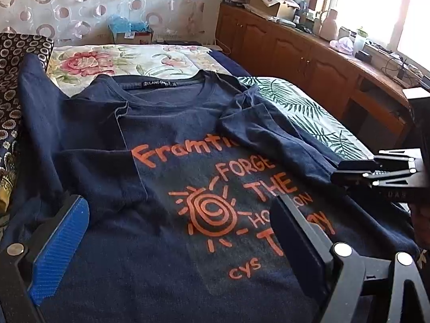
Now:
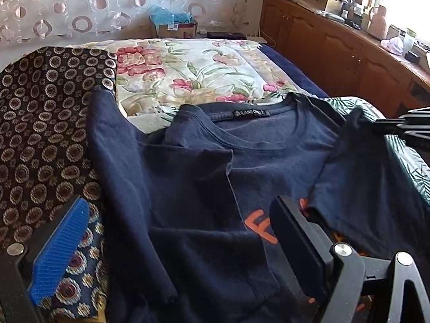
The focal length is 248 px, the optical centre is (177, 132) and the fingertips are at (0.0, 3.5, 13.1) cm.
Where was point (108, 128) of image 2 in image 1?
[33, 78]
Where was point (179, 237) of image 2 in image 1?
[72, 153]
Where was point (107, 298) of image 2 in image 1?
[12, 188]
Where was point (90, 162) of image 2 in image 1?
[18, 100]
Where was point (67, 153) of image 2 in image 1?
[5, 95]
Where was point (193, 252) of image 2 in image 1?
[79, 162]
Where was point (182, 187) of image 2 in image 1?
[85, 126]
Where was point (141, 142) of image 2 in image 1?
[60, 97]
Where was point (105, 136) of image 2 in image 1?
[29, 82]
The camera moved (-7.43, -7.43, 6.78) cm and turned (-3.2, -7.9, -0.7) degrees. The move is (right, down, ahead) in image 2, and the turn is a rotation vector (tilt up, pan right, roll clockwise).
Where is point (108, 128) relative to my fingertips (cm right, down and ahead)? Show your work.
Match in image 1: (33, 78)
Lens distortion: too large to triangulate
Depth ≈ 18.8 cm
Right of the camera ≈ -5.4 cm
Down from the camera ≈ -0.3 cm
Offset = (right, down, depth) - fingertips = (-5.4, -0.3, 18.8) - (0.0, 3.5, 13.1) = (-5.4, -3.8, 5.7) cm
Between the fingers? no
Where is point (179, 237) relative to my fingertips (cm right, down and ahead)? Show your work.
Match in image 1: (72, 153)
Lens distortion: small
Corrected for the turn = (72, 153) rotated by (3.2, 7.9, 0.7) degrees = (110, 137)
Disparity in y = 137 - 237 = -100 px
Pixels from centre = 137 - 132 = 5 px
Depth = (focal length × move down - pixels from centre × move ahead) / disparity = (248 × (-7.43) - 5 × 6.78) / (-100) = (-1842.64 - 33.9) / (-100) = -1876.54 / (-100) = 18.8 cm
Right of the camera ≈ 0.2 cm
Down from the camera ≈ 8.4 cm
Offset = (right, down, depth) - fingertips = (0.2, 8.4, 18.8) - (0.0, 3.5, 13.1) = (0.2, 4.9, 5.7) cm
Between the fingers? no
